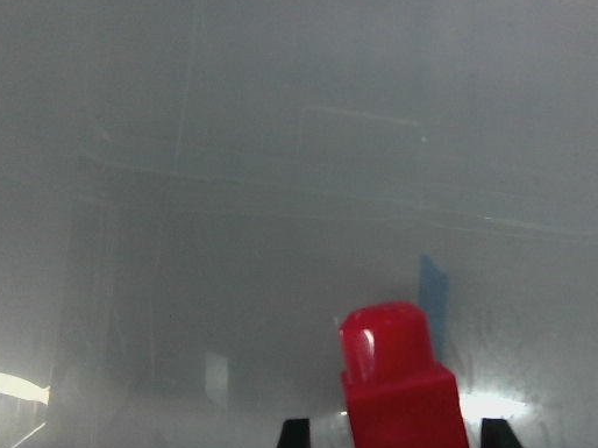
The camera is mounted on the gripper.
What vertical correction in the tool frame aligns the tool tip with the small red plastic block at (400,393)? up: 1.9 centimeters
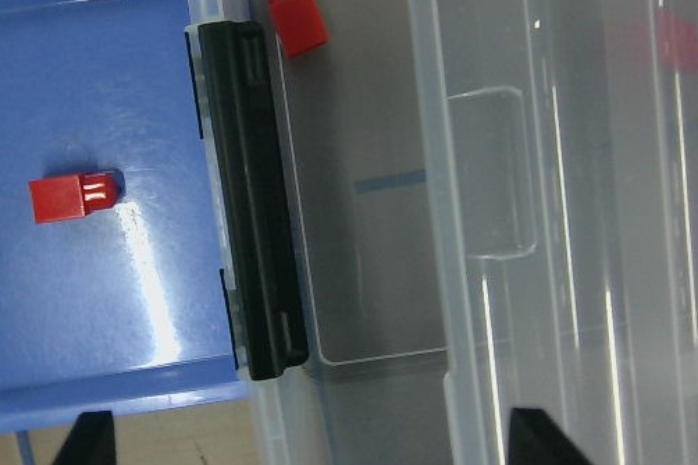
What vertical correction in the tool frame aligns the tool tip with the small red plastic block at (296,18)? up: 14.1 centimeters
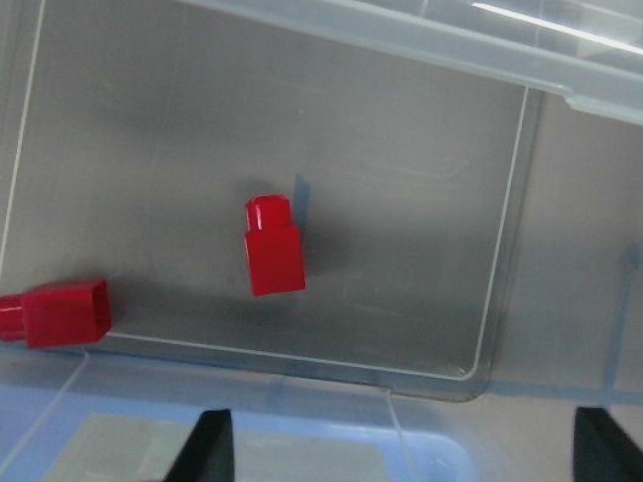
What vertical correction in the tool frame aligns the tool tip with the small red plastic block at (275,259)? up: 1.4 centimeters
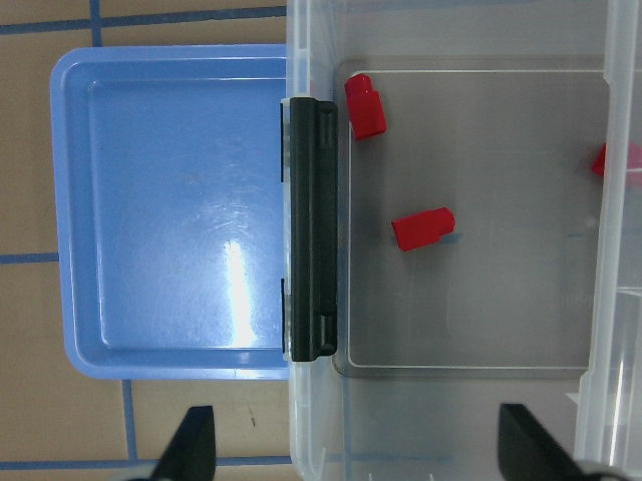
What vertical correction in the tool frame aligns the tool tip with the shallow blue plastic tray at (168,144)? up: 12.4 centimeters
